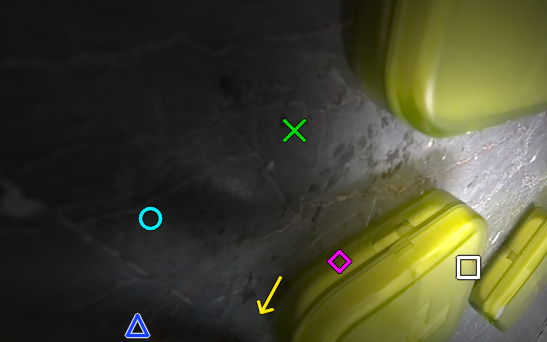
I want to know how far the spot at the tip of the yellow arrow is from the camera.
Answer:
9.1cm
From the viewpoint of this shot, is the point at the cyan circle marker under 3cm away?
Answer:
no
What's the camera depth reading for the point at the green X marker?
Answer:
7.0cm
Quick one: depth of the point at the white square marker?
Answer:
10.4cm
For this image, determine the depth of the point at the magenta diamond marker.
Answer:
9.0cm
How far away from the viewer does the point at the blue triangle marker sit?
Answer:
7.4cm
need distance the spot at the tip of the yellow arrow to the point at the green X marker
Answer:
4.6cm
